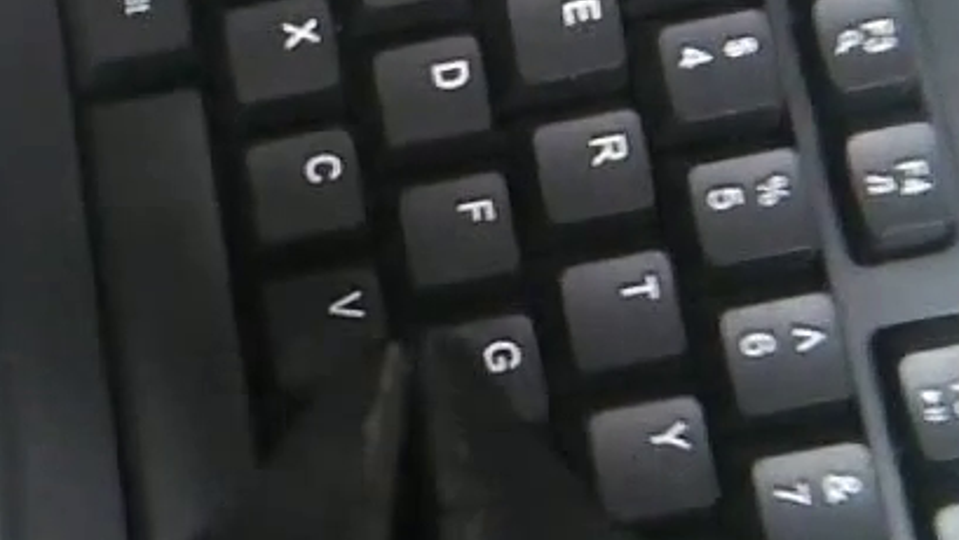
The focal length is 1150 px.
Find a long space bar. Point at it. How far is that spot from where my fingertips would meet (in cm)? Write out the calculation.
Where the fingertips would meet: pixel (411, 485), depth: about 12.0 cm
Long space bar: pixel (160, 252), depth: about 15.4 cm
Ahead = object depth - fingertip depth = 15.4 - 12.0 = 3.4 cm
Right of the fingertips: about -3.3 cm
Down from the fingertips: about -2.1 cm
Distance = sqrt(ahead^2 + right^2 + down^2) = sqrt(3.4^2 + (-3.3)^2 + (-2.1)^2) = 5.2 cm
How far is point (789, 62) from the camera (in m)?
0.16
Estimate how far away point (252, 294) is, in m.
0.15
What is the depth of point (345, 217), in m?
0.15
